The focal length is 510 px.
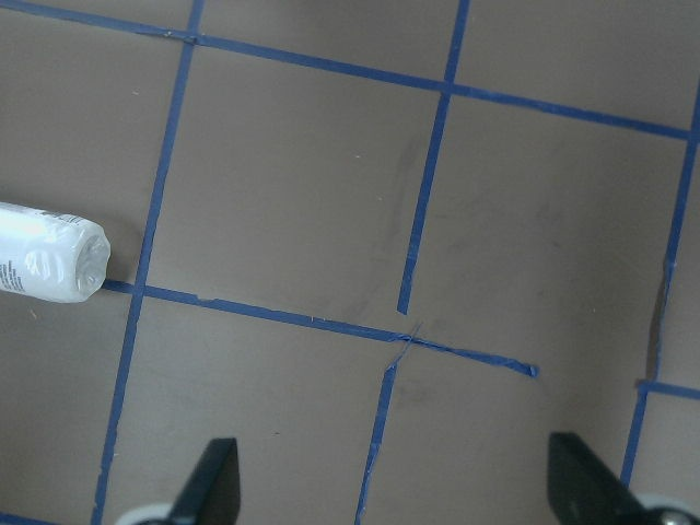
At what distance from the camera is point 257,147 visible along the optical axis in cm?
47.3

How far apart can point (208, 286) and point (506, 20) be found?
14.68 inches

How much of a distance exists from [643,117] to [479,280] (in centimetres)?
21.7

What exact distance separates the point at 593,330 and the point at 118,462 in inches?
18.25

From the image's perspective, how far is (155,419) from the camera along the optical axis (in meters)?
0.48

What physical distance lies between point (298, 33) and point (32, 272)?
0.31 meters

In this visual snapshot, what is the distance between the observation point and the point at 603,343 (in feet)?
1.57

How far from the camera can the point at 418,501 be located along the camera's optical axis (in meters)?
0.48

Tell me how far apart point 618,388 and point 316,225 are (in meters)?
0.32

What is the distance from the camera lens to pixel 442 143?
474 mm

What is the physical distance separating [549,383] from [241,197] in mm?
337

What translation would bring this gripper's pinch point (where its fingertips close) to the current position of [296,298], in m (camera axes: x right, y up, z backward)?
(-0.063, 0.024, -0.316)

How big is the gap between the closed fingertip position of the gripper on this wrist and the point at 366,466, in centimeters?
34.6

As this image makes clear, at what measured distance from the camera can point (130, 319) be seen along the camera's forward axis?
1.562 feet

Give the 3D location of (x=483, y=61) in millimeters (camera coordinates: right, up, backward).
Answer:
(123, 187, -474)

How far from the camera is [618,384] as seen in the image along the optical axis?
47.8cm

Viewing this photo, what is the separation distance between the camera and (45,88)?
0.47 metres

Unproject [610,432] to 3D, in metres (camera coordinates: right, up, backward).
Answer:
(0.244, -0.161, -0.479)

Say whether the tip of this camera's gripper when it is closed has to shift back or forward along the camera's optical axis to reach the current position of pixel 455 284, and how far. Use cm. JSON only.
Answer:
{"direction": "forward", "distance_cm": 31.6}

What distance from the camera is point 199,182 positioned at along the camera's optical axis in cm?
47.3

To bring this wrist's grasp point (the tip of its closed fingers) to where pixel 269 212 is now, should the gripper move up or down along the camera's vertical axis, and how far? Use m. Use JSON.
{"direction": "up", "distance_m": 0.104}

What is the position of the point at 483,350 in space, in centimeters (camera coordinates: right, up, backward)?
(12.3, -8.3, -47.7)
